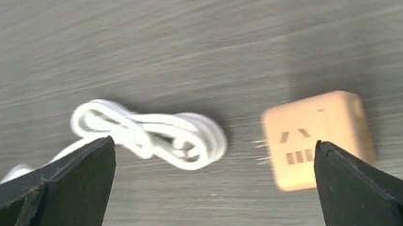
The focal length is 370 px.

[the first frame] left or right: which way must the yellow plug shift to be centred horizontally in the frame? left
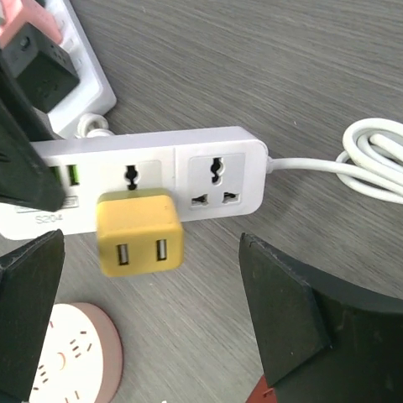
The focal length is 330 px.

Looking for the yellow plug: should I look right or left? left
